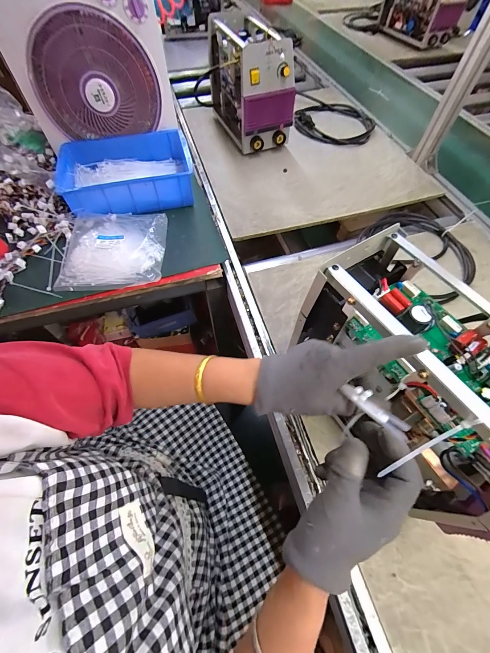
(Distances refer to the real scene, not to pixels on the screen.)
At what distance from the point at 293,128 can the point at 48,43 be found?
62.5 centimetres

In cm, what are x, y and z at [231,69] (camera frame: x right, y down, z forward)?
(-3.6, -67.6, 73.5)

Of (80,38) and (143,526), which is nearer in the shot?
(143,526)

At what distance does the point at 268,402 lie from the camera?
292 mm

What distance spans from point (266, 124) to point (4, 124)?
25.97 inches

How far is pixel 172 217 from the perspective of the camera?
673 millimetres

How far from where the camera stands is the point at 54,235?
2.050 feet

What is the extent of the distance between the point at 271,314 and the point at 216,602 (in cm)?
49.2

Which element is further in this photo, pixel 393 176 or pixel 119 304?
pixel 393 176

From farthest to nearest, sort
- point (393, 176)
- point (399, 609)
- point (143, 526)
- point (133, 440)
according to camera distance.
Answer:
point (393, 176) > point (133, 440) > point (399, 609) > point (143, 526)

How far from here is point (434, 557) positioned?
0.371 metres

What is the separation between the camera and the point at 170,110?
0.882m

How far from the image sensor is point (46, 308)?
0.545m

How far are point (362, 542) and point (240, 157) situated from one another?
0.938 meters

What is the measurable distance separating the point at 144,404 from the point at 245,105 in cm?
78.1

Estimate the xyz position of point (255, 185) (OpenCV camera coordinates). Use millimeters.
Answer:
(31, -394, 782)

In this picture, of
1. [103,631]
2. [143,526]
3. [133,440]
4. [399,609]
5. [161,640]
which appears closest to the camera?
[103,631]

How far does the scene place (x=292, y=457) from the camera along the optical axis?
43.4 cm

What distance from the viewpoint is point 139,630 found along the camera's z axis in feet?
0.791

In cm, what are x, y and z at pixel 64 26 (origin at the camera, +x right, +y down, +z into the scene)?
(-36.8, -61.3, 57.1)

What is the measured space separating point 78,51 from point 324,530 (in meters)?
0.921

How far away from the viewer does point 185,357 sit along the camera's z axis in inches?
14.33

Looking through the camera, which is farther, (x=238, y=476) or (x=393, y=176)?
(x=393, y=176)
